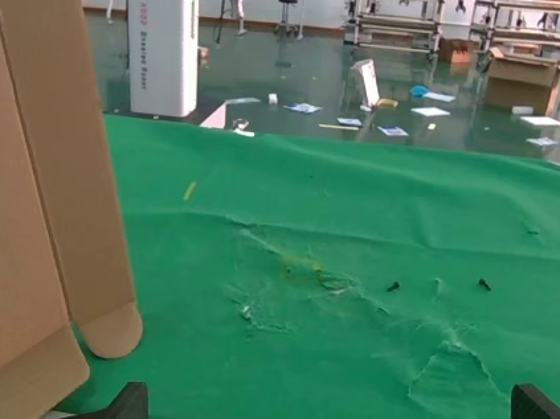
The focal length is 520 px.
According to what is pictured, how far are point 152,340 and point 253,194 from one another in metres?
0.29

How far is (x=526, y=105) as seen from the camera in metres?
4.09

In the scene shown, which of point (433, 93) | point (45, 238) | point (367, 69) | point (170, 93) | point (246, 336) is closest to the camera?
point (45, 238)

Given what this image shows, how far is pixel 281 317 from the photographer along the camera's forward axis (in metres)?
0.42

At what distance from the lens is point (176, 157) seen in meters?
0.73

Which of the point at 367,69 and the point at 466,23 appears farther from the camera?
the point at 466,23

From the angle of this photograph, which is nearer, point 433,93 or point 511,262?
point 511,262

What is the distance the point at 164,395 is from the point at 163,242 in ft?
0.69

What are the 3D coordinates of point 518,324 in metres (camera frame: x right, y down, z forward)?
(0.200, 0.096, 0.435)

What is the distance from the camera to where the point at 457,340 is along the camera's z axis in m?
0.41

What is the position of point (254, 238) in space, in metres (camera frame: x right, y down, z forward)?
(-0.026, 0.030, 0.544)

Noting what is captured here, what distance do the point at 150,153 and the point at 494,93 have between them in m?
4.14

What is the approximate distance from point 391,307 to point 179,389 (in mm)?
194

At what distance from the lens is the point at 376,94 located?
4.09 m

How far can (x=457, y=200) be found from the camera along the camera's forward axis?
0.66m

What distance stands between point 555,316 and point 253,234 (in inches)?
11.55

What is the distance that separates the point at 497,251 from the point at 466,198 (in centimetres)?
12.5

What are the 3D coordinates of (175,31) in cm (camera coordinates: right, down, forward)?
(-48.4, -82.9, 236.4)

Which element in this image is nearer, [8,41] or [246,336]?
[8,41]

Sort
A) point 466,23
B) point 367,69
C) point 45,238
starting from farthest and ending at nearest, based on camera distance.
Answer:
point 466,23 > point 367,69 > point 45,238

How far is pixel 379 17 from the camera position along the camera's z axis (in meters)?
6.15

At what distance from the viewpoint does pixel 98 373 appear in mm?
347

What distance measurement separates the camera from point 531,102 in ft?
13.40
